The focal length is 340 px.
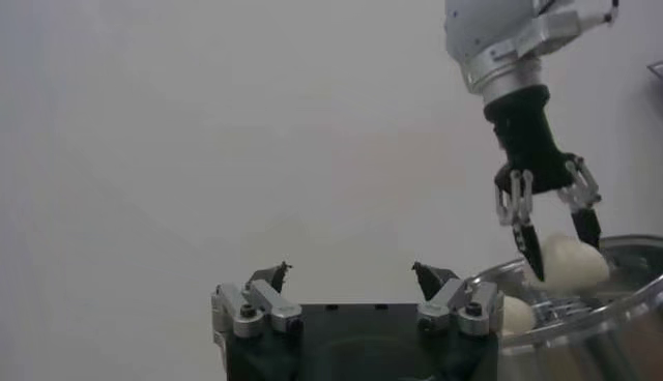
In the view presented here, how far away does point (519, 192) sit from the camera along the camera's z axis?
339mm

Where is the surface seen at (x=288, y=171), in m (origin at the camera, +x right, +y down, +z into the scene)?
(-0.089, -0.041, 0.682)

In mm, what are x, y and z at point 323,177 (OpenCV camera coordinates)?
(-19, -29, 693)

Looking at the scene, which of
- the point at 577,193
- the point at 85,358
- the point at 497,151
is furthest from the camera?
the point at 497,151

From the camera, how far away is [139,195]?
2.066 feet

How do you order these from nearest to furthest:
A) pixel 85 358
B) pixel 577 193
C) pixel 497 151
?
pixel 577 193 → pixel 85 358 → pixel 497 151

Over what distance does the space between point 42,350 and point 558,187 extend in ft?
2.644

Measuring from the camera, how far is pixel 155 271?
2.034 feet

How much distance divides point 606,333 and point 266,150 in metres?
0.574

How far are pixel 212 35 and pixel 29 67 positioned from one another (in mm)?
334

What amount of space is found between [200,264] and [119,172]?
227 millimetres

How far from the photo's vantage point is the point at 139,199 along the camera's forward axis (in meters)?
0.629

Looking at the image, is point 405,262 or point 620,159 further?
point 620,159

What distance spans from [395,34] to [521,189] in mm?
554

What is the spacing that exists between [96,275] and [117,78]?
1.215ft

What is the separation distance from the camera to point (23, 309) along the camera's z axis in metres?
0.576

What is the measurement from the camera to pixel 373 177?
2.335ft

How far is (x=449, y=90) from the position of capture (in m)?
0.772

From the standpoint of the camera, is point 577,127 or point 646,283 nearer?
point 646,283

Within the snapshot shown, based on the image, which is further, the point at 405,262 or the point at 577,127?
the point at 577,127

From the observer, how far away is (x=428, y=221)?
28.42 inches

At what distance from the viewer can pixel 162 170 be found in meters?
0.641

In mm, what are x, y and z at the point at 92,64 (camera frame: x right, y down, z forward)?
(-458, -242, 642)
